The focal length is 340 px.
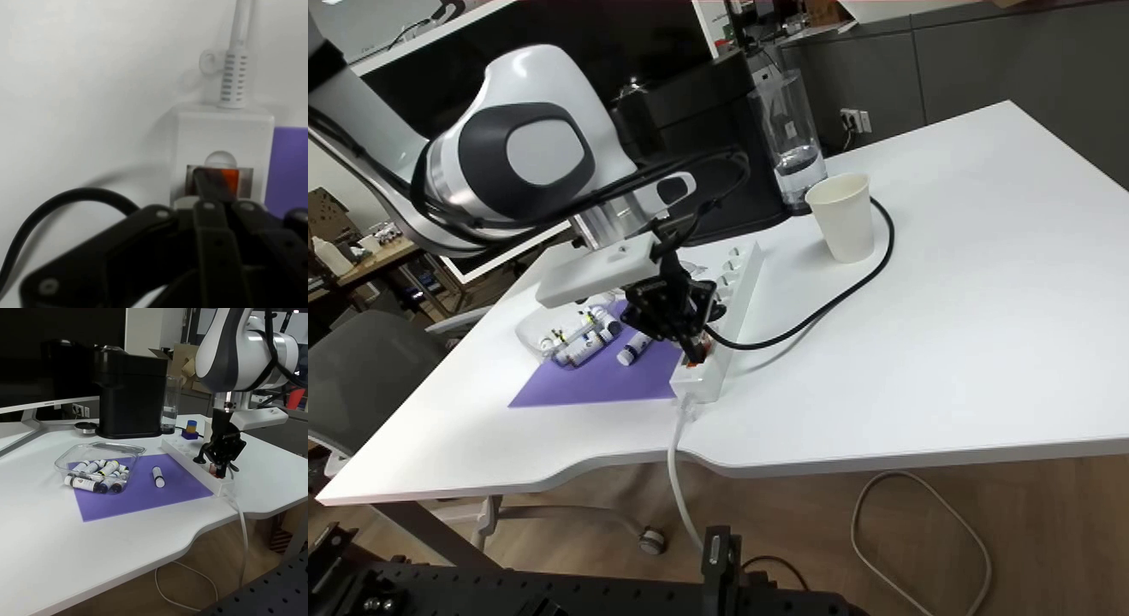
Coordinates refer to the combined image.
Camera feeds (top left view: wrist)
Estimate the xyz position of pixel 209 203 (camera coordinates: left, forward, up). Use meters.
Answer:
(-0.021, 0.130, -0.019)

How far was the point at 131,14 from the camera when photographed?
18.6 cm

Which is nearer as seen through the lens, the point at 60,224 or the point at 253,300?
the point at 253,300

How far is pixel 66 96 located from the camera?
199 mm

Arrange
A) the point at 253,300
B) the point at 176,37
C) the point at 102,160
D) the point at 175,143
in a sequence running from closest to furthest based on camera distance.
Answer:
1. the point at 253,300
2. the point at 175,143
3. the point at 176,37
4. the point at 102,160

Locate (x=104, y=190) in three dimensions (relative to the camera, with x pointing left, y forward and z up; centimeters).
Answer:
(3.0, 20.9, -2.3)

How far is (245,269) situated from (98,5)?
0.514ft

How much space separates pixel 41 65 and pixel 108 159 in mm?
67

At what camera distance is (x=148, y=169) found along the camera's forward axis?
20.8 cm

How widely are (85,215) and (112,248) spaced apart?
0.402 feet

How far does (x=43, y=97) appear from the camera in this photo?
200 mm

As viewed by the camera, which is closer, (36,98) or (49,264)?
(49,264)

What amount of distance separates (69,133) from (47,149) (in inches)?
0.71

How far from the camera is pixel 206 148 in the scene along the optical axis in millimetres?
164

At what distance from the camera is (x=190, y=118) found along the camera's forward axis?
160 millimetres

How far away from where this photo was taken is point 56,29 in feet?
0.62

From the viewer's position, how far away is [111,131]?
20.3 cm

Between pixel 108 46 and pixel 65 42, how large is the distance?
0.03m

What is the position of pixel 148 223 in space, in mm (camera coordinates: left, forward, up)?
(2, 114, -23)

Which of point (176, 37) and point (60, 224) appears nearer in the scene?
point (176, 37)

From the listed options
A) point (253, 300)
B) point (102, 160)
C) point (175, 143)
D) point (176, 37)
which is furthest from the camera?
point (102, 160)

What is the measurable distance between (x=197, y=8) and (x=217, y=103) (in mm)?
53

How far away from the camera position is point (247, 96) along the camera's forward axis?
193 mm
